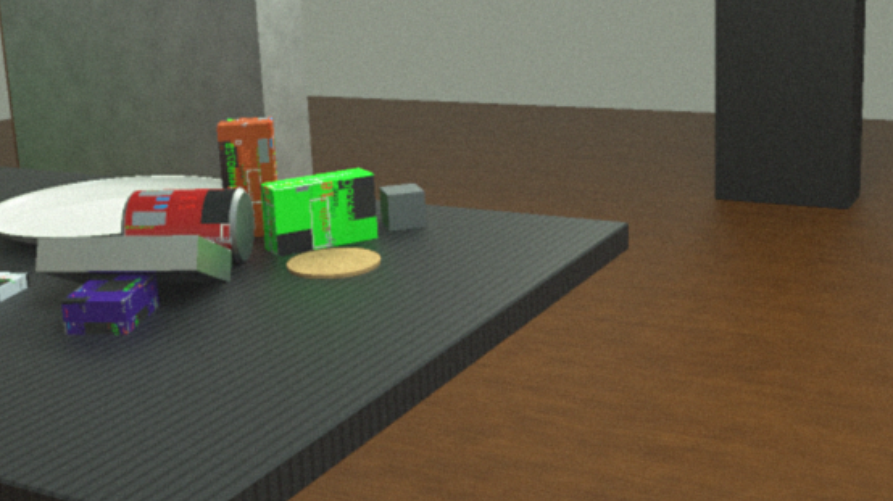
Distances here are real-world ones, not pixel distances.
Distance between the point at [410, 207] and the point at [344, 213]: 8.1 centimetres
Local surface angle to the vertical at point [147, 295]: 1 deg
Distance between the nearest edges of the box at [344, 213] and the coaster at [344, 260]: 1.4 centimetres
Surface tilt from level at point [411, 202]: 89 deg
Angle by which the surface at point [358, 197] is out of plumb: 0 deg
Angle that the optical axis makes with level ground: 16 deg
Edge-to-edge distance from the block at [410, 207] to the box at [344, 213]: 2.2 centimetres
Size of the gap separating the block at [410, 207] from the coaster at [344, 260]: 7.8 centimetres
